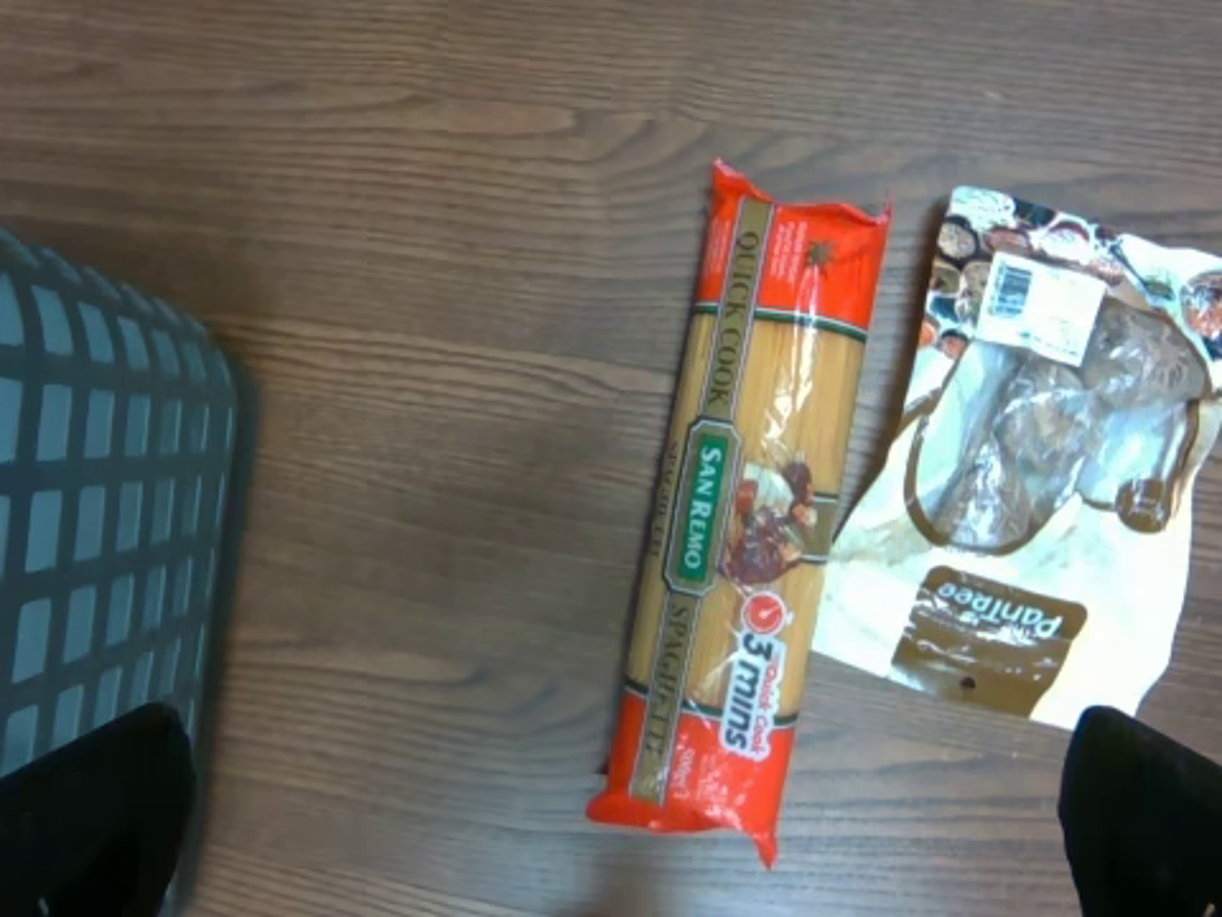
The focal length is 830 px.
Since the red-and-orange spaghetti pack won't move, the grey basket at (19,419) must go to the right in the image to meet it.
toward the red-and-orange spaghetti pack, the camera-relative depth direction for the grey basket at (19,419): farther
